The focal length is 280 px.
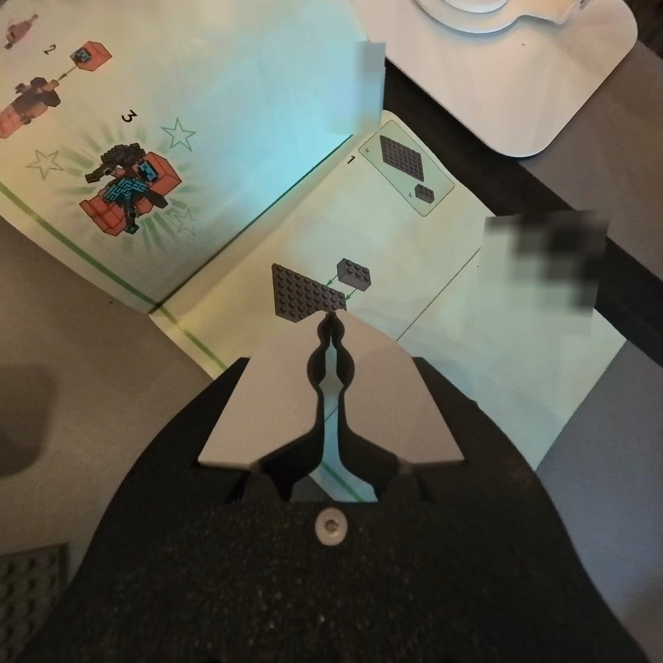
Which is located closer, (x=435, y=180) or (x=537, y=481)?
(x=537, y=481)

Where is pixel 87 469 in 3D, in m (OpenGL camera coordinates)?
(-0.114, -0.065, -0.130)

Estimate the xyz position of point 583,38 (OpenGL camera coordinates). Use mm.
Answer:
(174, 202, -192)

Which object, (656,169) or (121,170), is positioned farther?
(656,169)

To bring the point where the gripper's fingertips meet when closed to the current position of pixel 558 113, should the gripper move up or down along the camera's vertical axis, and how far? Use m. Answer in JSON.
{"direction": "up", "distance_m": 0.133}

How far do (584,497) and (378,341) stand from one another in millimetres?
153

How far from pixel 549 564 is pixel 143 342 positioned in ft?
0.542

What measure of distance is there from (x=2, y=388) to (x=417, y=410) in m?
0.187

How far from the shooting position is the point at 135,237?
4.57 inches

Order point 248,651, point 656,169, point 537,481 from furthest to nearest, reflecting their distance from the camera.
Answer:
point 656,169, point 537,481, point 248,651

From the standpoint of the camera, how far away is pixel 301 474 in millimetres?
75

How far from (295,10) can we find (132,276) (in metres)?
0.141

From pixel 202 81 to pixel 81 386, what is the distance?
0.149 meters

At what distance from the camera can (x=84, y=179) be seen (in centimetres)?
10.6

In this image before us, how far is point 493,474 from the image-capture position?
62mm

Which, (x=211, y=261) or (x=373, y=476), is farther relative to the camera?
(x=211, y=261)

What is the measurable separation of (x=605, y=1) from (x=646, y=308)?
223mm

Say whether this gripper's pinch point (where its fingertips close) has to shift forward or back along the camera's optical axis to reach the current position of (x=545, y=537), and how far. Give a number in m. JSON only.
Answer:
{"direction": "back", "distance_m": 0.093}

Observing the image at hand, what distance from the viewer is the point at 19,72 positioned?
11.5 cm

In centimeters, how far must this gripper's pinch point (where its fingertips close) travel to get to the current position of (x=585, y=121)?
21.9

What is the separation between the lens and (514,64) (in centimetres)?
18.3

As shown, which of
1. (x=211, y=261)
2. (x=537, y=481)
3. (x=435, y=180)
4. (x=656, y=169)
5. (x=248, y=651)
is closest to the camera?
(x=248, y=651)

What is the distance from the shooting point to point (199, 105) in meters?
0.117

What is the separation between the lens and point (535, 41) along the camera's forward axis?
0.615 ft

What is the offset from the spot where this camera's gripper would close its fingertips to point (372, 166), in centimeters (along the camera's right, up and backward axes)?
(2.3, 8.6, -1.6)

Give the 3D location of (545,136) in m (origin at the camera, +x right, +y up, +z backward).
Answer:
(0.137, 0.124, -0.178)

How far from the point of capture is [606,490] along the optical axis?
0.496ft
